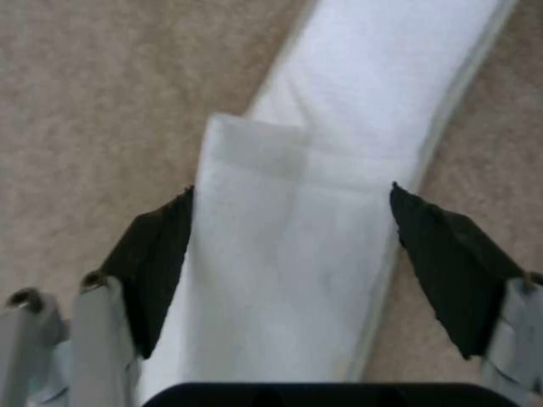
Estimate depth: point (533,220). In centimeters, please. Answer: 14cm
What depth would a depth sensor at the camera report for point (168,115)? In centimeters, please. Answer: 18cm
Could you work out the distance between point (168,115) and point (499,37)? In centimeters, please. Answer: 20cm
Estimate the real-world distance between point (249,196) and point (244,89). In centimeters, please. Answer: 5cm
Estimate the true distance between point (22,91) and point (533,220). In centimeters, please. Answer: 35cm
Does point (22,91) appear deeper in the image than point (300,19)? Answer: yes
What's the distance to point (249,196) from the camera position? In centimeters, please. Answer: 16cm
